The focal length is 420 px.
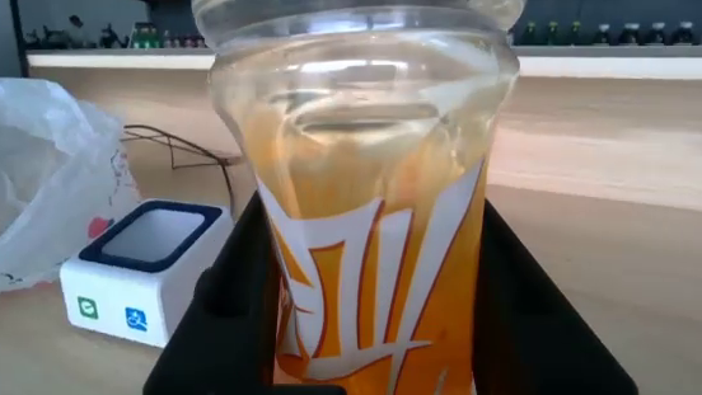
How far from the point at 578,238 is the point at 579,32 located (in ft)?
5.213

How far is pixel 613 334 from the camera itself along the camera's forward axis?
1.192 feet

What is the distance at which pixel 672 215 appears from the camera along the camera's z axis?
1.635 ft

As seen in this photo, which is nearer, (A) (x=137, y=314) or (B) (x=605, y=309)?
(A) (x=137, y=314)

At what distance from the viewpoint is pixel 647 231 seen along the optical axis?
487 millimetres

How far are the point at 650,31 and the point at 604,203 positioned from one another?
155.9 centimetres

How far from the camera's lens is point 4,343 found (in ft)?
1.117

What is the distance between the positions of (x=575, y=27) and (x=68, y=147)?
187.0cm

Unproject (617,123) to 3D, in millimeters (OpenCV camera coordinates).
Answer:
(296, -82, 472)

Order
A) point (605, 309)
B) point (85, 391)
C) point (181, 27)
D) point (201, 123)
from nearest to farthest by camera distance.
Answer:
point (85, 391) → point (605, 309) → point (201, 123) → point (181, 27)

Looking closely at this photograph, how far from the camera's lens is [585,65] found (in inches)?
15.74

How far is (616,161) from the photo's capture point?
48.4 cm

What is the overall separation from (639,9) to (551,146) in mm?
1599

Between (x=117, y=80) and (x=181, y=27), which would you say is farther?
(x=181, y=27)

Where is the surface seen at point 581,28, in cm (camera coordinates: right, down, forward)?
(94.4, -69.4, 173.9)

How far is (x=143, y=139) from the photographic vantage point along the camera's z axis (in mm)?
813

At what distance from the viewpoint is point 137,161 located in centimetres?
70.7
